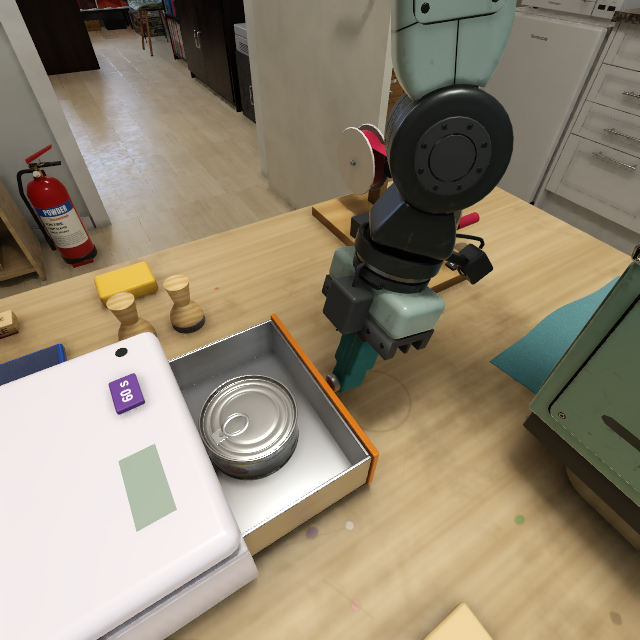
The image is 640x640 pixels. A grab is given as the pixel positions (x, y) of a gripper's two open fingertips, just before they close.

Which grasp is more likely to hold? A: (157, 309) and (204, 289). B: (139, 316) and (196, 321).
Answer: A

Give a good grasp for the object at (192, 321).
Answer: [[160, 307], [203, 294]]

